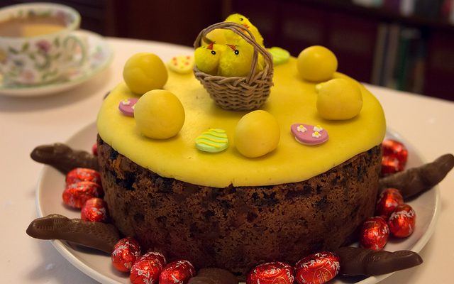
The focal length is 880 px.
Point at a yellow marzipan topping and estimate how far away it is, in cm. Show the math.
Pixel: (229, 160)
Edges: (101, 136), (384, 132)
Size in pixels = √((384 - 101)² + (136 - 132)²) = 283 px
Physical size ≈ 19.5 cm
Depth = focal length · physical size / size in pixels = 880 · 19.5 / 283 = 60.6 cm
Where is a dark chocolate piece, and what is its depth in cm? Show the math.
Pixel: (75, 231)
Edges: (30, 224), (119, 238)
Size in pixels = √((119 - 30)² + (238 - 224)²) = 90 px
Physical size ≈ 6.2 cm
Depth = focal length · physical size / size in pixels = 880 · 6.2 / 90 = 60.6 cm
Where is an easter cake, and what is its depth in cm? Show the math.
Pixel: (242, 166)
Edges: (101, 172), (380, 160)
Size in pixels = √((380 - 101)² + (172 - 160)²) = 279 px
Physical size ≈ 19.0 cm
Depth = focal length · physical size / size in pixels = 880 · 19.0 / 279 = 59.9 cm
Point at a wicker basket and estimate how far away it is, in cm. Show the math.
Pixel: (237, 85)
Edges: (218, 23), (250, 109)
Size in pixels = √((250 - 218)² + (109 - 23)²) = 92 px
Physical size ≈ 6.5 cm
Depth = focal length · physical size / size in pixels = 880 · 6.5 / 92 = 62.2 cm
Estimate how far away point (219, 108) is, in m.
0.65
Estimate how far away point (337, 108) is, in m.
0.62
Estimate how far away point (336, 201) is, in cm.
60.4
